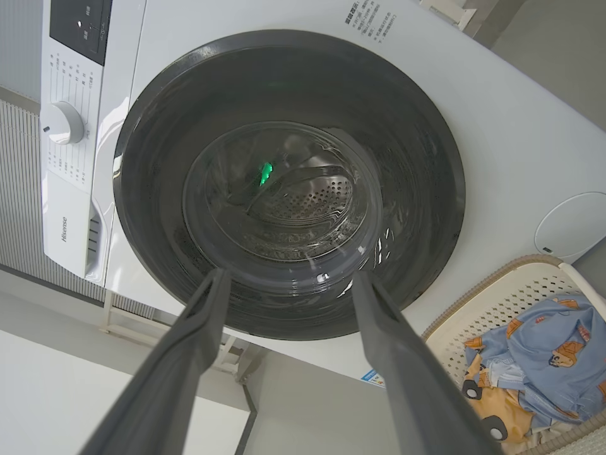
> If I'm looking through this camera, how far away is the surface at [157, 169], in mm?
394 millimetres.
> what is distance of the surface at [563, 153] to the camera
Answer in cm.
38.6 centimetres.
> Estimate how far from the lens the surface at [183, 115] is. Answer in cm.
34.7 centimetres.
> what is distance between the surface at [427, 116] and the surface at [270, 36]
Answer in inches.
7.0 inches.
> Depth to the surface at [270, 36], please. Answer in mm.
295 millimetres.
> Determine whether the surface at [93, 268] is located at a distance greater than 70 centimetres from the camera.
No.
